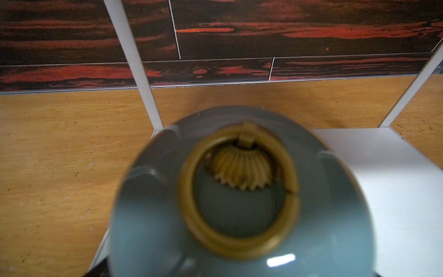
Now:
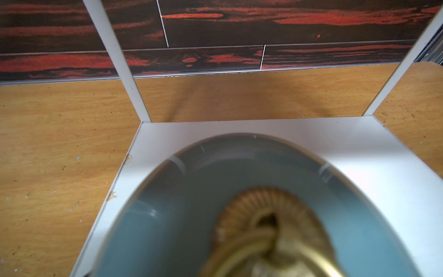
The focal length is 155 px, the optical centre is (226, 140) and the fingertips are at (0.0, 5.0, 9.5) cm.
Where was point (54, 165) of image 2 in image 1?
[68, 171]
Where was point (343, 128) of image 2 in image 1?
[359, 140]
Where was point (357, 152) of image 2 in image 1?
[376, 165]
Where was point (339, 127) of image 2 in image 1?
[355, 139]
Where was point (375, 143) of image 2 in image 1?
[394, 155]
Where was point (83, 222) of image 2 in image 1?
[94, 230]
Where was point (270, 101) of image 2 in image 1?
[280, 112]
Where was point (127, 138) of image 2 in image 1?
[139, 146]
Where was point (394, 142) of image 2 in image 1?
[415, 155]
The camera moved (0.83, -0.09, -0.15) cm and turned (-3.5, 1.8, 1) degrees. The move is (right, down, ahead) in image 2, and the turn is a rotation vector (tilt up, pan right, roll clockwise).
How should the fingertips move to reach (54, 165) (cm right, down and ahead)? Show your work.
Match in image 1: (68, 171)
Lens distortion: small
Without the rotation = (68, 171) rotated by (3.5, -1.8, -1) degrees = (60, 165)
Parallax in x = 60 − 54 = 6 px, too small to triangulate
Estimated depth ≈ 18.2 cm
Right of the camera = (x − centre x) × depth / focal length = (54 − 226) × 18.2 / 155 = -20.2 cm
Down from the camera = (y − centre y) × depth / focal length = (165 − 140) × 18.2 / 155 = 2.9 cm
Offset = (right, down, depth) − fingertips = (-20.2, 2.9, 18.2) − (0.0, 5.0, 9.5) = (-20.2, -2.1, 8.7) cm
Between the fingers? no
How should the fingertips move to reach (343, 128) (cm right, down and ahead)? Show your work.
Match in image 1: (359, 140)
Lens distortion: small
Without the rotation = (359, 140) rotated by (3.5, -1.8, -1) degrees = (351, 128)
Parallax in x = 351 − 343 = 8 px, too small to triangulate
Estimated depth ≈ 17.9 cm
Right of the camera = (x − centre x) × depth / focal length = (343 − 226) × 17.9 / 155 = 13.5 cm
Down from the camera = (y − centre y) × depth / focal length = (128 − 140) × 17.9 / 155 = -1.4 cm
Offset = (right, down, depth) − fingertips = (13.5, -1.4, 17.9) − (0.0, 5.0, 9.5) = (13.5, -6.4, 8.4) cm
Between the fingers? no
